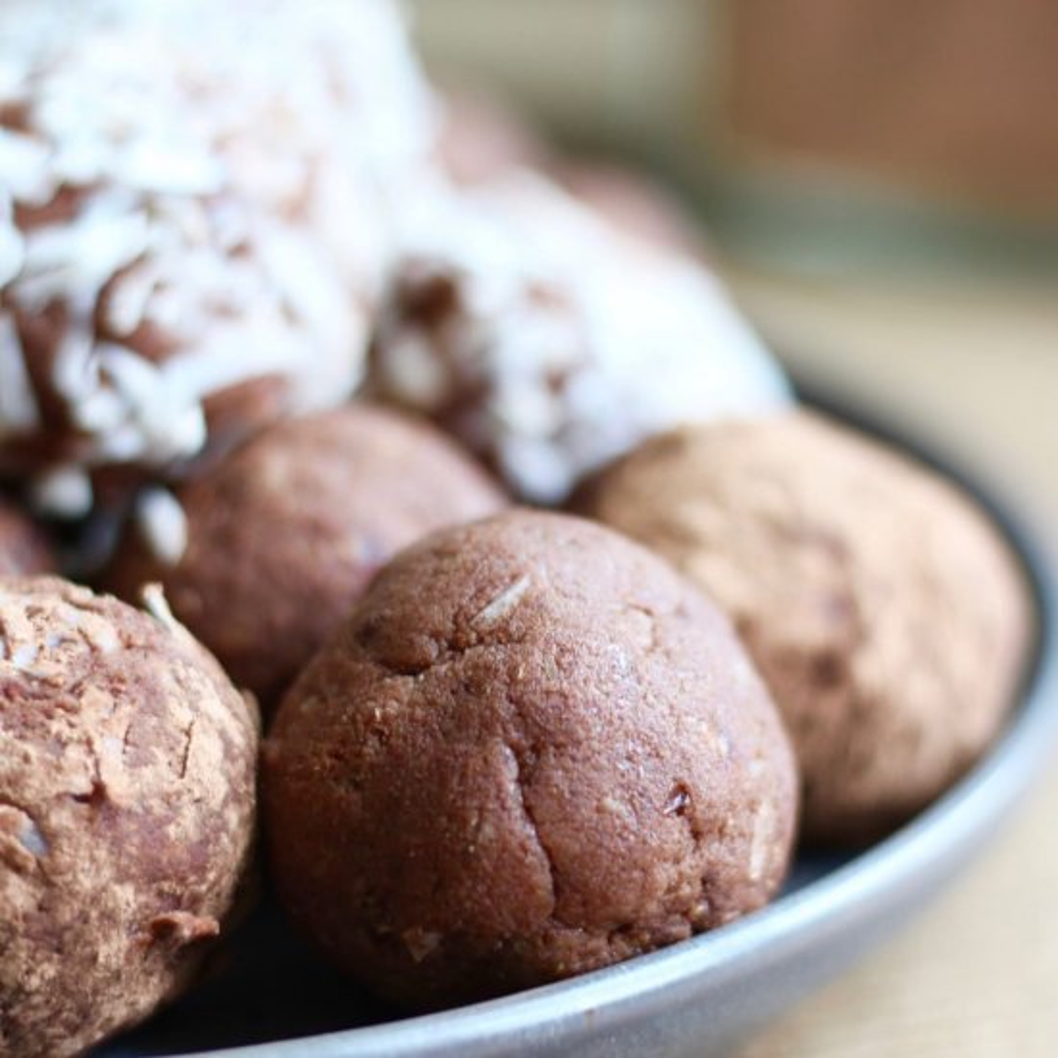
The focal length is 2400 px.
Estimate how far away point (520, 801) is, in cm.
14.8
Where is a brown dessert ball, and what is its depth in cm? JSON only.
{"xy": [526, 766], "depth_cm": 14.9}
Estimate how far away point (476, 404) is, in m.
0.197
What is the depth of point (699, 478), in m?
0.186
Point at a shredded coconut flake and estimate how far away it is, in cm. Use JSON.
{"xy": [162, 526], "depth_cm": 17.3}
